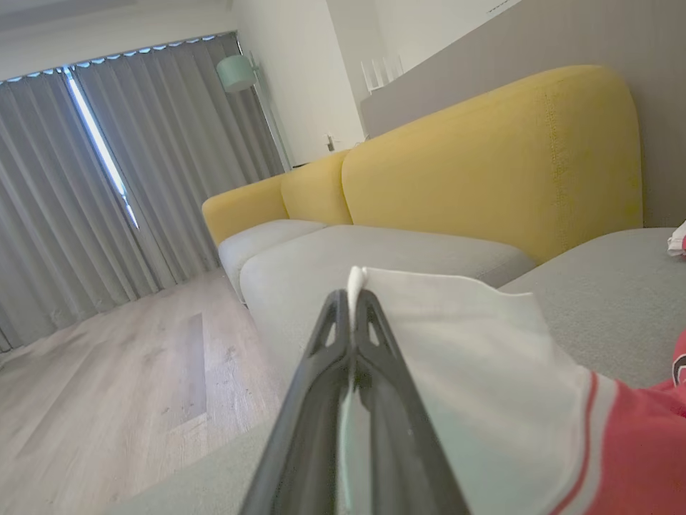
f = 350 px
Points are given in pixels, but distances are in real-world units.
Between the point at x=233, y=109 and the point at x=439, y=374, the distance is 12 feet.
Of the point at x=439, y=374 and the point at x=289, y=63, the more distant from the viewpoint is the point at x=289, y=63.
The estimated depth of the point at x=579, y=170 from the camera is 2 feet.
